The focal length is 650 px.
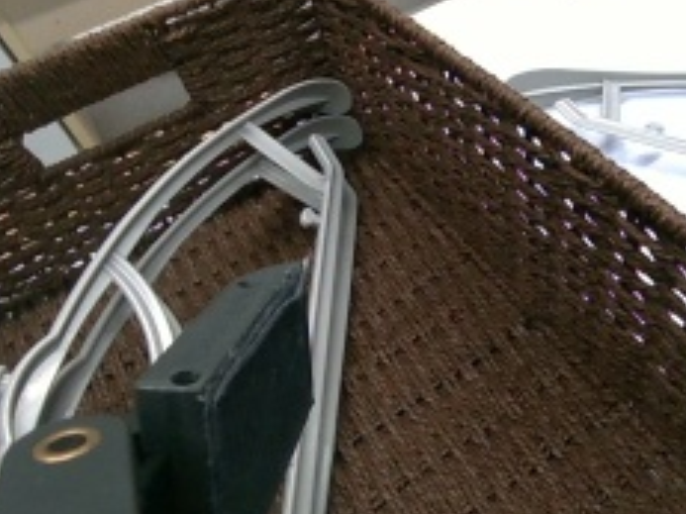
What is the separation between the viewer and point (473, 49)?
45.8cm

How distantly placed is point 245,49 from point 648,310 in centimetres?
25.2

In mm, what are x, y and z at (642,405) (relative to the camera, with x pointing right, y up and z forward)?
(114, -57, 229)

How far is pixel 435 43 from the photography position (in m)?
0.25

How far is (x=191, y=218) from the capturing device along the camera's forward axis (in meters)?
0.32

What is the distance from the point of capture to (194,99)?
0.36 meters

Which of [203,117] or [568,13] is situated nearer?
[203,117]

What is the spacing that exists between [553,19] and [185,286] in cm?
32.0

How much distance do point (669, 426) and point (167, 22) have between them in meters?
0.29

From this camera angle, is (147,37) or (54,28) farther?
(54,28)

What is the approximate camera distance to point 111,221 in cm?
38.1

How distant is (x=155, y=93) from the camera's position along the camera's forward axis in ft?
5.81

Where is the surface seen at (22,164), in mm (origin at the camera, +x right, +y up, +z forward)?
(-153, 45, 342)

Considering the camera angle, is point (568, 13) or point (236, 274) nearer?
point (236, 274)

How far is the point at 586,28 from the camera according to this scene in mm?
441

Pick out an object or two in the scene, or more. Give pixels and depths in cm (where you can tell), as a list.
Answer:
- grey hangers (206,191)
- basket (533,164): 22.0 cm

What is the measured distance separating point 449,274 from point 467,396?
0.07m

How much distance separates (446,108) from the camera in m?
0.27
